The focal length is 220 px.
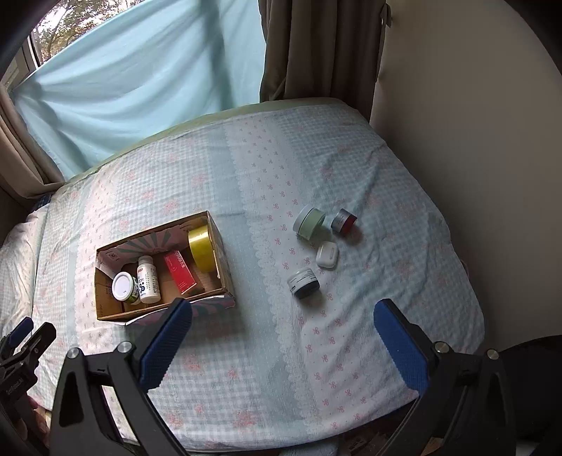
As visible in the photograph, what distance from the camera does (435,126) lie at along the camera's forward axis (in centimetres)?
51.0

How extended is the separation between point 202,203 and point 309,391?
505mm

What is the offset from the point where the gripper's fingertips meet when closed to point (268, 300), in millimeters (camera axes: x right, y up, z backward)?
(-30, -87, -304)

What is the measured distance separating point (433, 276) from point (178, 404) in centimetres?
65.1

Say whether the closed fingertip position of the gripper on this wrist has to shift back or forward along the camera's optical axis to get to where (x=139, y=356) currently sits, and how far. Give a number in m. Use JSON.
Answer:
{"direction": "back", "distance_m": 0.067}

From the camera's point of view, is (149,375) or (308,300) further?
(308,300)

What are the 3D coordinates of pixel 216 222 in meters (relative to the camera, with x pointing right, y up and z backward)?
(-0.159, 0.043, -0.509)

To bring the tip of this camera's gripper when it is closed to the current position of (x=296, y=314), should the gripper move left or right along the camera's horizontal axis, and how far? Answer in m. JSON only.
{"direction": "right", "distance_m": 0.027}

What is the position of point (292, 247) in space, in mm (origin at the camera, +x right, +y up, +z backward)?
(24, -16, -481)

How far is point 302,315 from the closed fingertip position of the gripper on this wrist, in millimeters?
312

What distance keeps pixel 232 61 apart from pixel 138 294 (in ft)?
3.164

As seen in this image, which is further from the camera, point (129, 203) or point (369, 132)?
point (369, 132)

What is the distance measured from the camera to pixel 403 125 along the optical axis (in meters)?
0.662

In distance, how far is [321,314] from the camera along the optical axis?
0.416m

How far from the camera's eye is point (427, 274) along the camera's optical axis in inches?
16.81

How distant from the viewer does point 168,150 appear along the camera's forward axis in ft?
2.060

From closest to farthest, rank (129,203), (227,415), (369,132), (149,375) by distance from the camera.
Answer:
(149,375)
(227,415)
(129,203)
(369,132)

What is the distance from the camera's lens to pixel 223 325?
0.408 meters

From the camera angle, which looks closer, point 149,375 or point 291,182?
point 149,375

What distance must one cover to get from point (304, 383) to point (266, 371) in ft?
0.255

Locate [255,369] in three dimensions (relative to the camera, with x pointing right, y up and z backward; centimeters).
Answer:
(-5.3, -25.2, -36.5)

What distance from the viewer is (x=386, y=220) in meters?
0.493

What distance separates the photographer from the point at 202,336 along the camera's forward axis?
15.61 inches

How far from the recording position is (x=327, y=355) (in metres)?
0.371

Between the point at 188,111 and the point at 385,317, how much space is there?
3.700ft

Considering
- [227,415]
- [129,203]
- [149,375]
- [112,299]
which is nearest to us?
[149,375]

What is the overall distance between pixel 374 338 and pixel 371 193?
0.361 m
